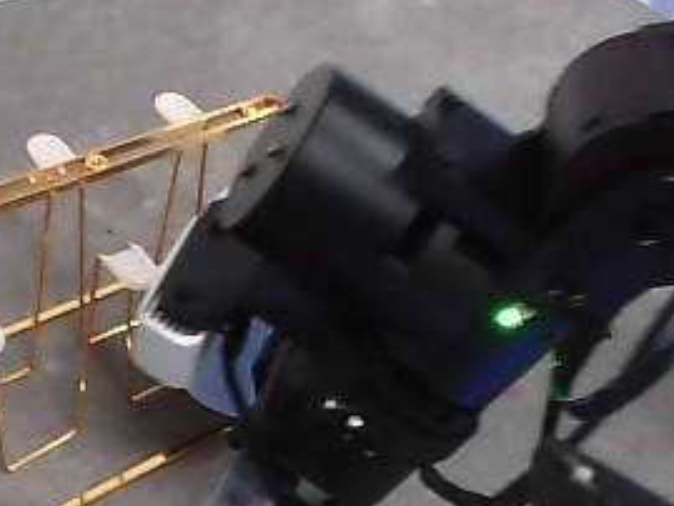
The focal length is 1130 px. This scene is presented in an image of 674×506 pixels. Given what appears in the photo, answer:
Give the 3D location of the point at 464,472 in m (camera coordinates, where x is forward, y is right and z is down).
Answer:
(0.641, 0.070, 0.122)

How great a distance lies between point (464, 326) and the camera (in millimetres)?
340

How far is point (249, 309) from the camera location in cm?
35.9

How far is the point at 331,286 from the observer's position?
1.129 ft

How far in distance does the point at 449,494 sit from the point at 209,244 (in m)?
0.151

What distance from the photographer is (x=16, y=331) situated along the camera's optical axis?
0.654 metres

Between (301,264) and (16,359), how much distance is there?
1.150ft

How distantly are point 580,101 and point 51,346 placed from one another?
41.2 cm

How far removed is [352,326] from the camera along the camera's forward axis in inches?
13.93

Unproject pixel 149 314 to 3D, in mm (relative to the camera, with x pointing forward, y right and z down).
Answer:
(373, -62, 20)

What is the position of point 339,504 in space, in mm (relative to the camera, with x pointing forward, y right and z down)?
(393, 1, 87)

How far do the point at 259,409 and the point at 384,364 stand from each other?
2.13 inches

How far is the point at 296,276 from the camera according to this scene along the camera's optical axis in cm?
34.7

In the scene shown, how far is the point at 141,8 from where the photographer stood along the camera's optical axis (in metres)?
0.934

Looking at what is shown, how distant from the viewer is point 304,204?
0.329m

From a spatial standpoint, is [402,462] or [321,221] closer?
[321,221]

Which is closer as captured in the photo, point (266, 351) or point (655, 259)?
point (655, 259)

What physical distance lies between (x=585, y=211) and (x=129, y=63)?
61.2cm

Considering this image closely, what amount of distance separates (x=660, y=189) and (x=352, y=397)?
11.4 centimetres

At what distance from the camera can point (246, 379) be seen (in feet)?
1.440
